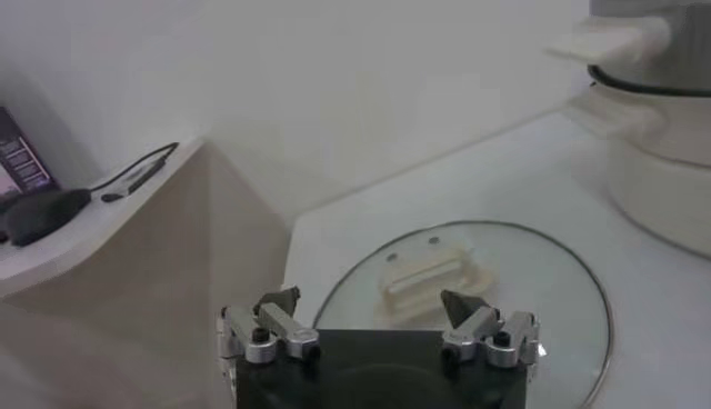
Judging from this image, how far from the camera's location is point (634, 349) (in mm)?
269

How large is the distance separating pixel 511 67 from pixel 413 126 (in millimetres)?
177

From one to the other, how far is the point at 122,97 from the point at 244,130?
19.9 cm

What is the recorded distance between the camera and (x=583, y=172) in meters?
0.454

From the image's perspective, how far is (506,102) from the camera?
60.1 cm

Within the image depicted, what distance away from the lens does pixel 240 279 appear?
2.509 ft

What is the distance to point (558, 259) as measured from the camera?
361 mm

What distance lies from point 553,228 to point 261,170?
18.53 inches

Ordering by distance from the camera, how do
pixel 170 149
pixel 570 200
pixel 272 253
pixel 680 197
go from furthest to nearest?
pixel 272 253 → pixel 170 149 → pixel 570 200 → pixel 680 197

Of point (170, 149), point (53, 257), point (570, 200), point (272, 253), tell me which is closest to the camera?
point (53, 257)

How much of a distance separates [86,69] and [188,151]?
0.714 ft

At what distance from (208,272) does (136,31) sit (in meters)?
0.453

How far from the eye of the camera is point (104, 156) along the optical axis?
2.083 feet

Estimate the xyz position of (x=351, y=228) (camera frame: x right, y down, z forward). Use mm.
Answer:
(-9, 34, 569)

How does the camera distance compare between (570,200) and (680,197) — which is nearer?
(680,197)

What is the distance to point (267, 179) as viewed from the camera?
0.661 m

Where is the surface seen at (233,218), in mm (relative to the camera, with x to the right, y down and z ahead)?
(-236, 23, 697)

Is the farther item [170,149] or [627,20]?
[170,149]

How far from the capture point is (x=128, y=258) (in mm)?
734

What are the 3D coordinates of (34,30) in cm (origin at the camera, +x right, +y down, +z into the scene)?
(-48.1, -26.1, 54.1)

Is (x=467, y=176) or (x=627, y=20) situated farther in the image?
(x=467, y=176)

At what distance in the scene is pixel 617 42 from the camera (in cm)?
24.2

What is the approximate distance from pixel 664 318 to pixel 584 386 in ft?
0.280
